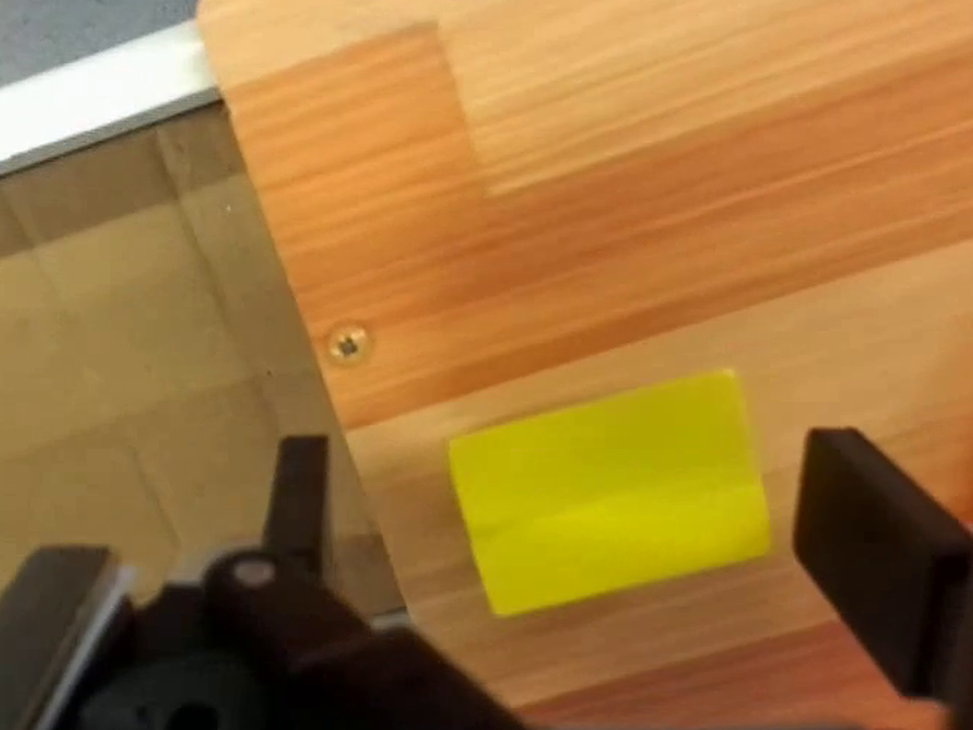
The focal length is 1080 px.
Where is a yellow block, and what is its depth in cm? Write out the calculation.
Pixel: (611, 490)
Edge pixels: (467, 531), (757, 458)
Span in pixels = √((757 − 467)² + (531 − 458)²) = 299 px
True span ≈ 5.3 cm
Depth = focal length × true span / span in pixels = 1080 × 5.3 / 299 = 19.1 cm
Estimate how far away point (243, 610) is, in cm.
11.2
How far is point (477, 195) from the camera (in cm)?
18.4
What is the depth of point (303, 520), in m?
0.133
